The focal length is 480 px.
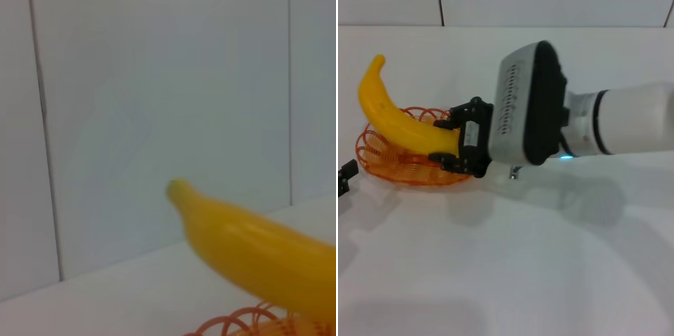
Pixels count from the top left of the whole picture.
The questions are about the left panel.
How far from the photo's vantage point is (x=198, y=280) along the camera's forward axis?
0.51 meters

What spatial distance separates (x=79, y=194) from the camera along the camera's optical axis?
1.696 ft

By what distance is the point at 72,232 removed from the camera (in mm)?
519

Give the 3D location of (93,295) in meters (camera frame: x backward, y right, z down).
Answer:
(-0.487, -0.075, 0.128)

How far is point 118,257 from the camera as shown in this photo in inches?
22.21

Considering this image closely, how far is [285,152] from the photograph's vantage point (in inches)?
28.64

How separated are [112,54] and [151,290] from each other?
24.8 centimetres

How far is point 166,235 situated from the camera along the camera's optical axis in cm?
60.5

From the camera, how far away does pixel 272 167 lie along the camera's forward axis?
0.71 meters

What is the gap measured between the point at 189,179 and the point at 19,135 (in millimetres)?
230

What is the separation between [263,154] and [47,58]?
0.35 m

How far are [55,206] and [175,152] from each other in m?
0.16

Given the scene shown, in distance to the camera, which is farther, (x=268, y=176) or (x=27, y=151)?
(x=268, y=176)

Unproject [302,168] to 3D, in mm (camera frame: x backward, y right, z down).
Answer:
(-758, 206, 0)

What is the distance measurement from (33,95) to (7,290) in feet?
0.64

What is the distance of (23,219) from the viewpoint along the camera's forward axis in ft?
1.58

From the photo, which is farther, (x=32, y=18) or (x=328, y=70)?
(x=328, y=70)

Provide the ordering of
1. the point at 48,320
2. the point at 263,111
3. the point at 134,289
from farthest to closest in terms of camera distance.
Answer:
the point at 263,111 → the point at 134,289 → the point at 48,320

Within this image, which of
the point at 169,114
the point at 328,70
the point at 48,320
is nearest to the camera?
the point at 48,320

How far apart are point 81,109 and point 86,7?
101mm

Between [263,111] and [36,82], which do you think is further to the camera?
[263,111]

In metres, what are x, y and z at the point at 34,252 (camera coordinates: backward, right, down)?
(-0.496, -0.137, 0.087)

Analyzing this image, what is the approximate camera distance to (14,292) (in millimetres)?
490
